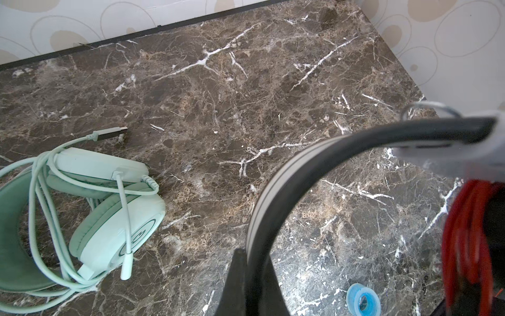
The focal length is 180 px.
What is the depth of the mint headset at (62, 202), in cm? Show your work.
True size ≈ 16.4 cm
Edge pixels: (44, 152), (93, 286)
Apparent size = √((93 - 44)² + (286 - 152)²) = 143 px
Distance from the camera = focal length × true size / apparent size = 180 × 16.4 / 143 = 20.6 cm
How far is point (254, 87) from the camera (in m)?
0.38
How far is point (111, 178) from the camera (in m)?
0.20
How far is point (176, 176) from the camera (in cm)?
30.4
